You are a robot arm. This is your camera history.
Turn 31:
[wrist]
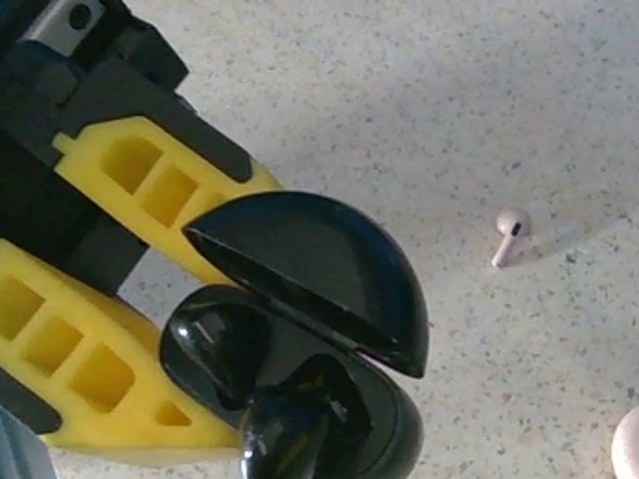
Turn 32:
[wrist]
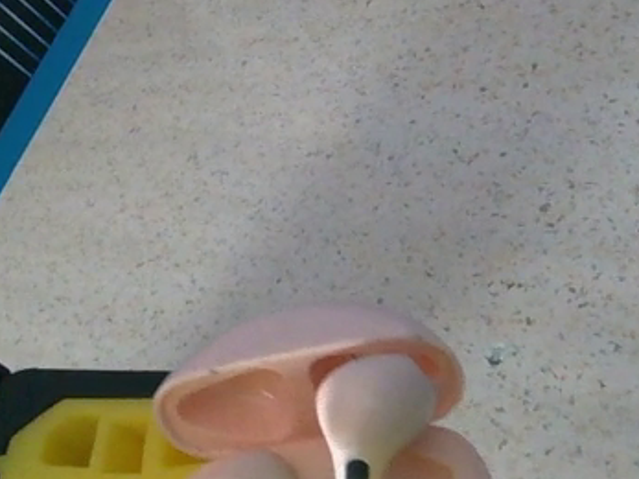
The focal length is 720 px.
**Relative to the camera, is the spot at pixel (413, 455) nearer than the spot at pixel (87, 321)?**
Yes

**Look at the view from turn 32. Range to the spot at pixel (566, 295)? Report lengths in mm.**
Around 295 mm

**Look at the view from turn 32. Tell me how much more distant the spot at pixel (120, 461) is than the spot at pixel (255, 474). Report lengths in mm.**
Around 26 mm

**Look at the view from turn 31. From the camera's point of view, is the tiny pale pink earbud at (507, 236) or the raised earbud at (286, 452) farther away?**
The tiny pale pink earbud

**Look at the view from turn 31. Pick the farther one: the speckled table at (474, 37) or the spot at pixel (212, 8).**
The spot at pixel (212, 8)

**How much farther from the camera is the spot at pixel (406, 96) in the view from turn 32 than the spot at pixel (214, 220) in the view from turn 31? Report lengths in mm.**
283 mm

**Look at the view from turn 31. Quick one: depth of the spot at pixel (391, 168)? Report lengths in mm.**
Around 419 mm

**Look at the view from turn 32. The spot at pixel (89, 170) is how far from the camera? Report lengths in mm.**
Around 539 mm

